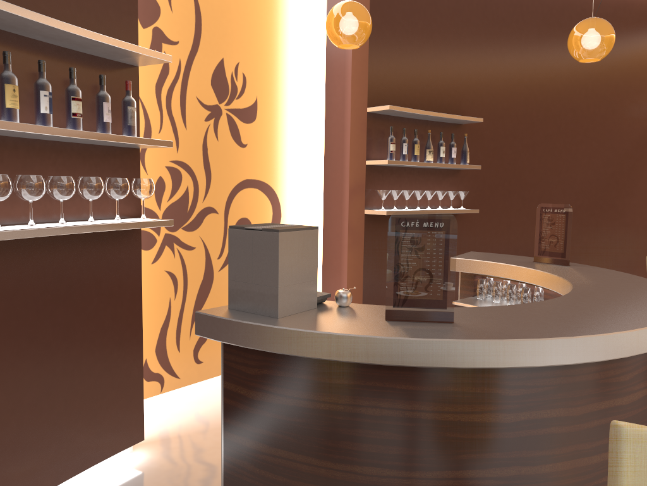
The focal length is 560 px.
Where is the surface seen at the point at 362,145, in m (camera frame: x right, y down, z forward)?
(0.34, -0.84, 4.83)

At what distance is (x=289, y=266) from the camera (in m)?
2.16

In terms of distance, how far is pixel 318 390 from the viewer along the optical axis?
2.03m

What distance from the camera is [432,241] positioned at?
2.10 m

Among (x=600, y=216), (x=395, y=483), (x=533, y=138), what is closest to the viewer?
(x=395, y=483)

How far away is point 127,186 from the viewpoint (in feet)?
9.36

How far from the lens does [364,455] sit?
201cm

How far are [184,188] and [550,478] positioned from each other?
323cm

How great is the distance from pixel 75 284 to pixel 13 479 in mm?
925

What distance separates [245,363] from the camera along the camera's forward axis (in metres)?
2.16

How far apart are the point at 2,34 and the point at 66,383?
1.65 metres

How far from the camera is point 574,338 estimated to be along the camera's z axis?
1943 millimetres

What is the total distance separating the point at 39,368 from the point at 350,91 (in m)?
4.17

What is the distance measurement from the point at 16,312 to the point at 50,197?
55 centimetres

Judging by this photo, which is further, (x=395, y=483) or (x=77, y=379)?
(x=77, y=379)

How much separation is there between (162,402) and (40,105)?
2456mm

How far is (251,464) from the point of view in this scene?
7.16ft

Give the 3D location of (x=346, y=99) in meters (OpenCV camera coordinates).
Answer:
(0.24, -1.50, 5.86)

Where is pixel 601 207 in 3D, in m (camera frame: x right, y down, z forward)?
(3.21, -0.40, 6.46)

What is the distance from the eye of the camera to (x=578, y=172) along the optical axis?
20.7ft

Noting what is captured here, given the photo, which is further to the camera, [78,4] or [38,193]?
[78,4]

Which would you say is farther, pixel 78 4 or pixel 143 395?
pixel 143 395

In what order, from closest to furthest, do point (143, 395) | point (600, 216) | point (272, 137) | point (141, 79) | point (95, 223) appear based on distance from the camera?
point (95, 223), point (143, 395), point (141, 79), point (272, 137), point (600, 216)
